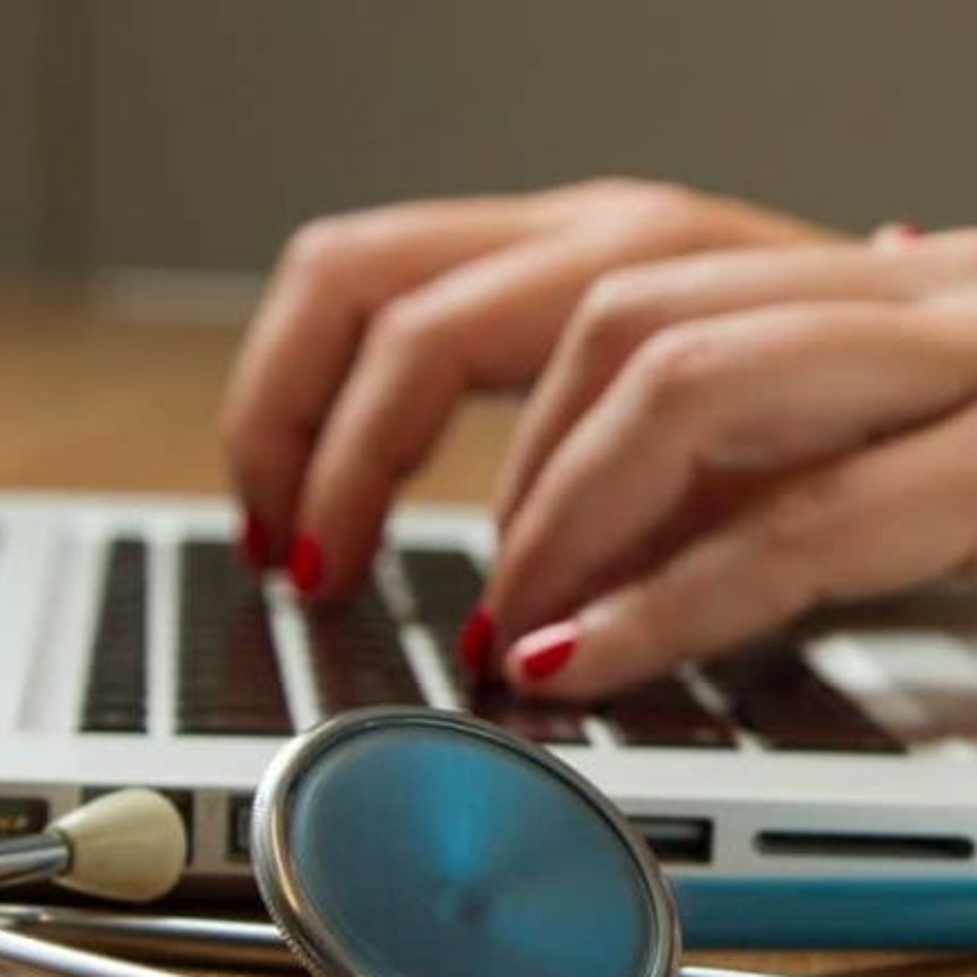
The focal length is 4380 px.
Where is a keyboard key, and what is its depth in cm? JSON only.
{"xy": [793, 704], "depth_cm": 50.0}
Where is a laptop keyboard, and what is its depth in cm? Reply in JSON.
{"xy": [385, 665], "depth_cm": 52.3}
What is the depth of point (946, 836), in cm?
44.3
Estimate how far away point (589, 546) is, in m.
0.526
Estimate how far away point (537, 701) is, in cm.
50.2
